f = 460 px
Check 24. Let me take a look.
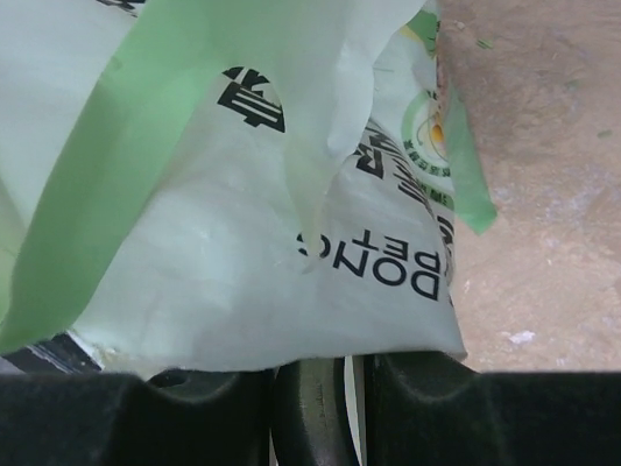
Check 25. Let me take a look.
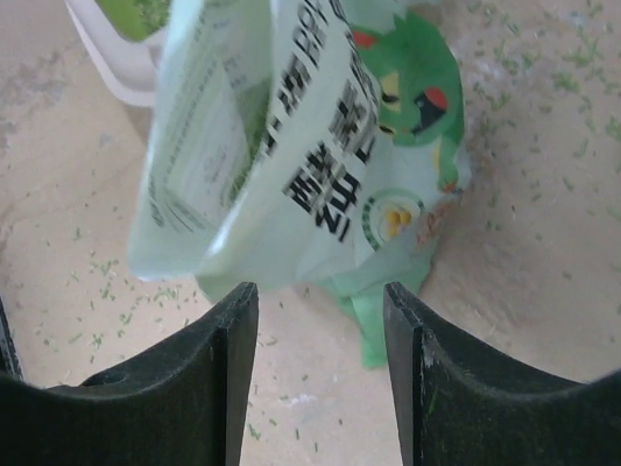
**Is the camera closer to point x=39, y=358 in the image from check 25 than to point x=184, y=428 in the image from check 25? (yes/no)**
No.

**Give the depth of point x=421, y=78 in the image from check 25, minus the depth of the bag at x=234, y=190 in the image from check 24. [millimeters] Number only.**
156

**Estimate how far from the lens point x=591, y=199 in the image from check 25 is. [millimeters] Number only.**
297

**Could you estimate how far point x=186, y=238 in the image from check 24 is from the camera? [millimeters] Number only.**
99

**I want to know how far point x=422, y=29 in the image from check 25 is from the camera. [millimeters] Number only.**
256

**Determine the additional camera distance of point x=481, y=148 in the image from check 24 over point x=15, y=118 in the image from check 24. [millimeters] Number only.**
165

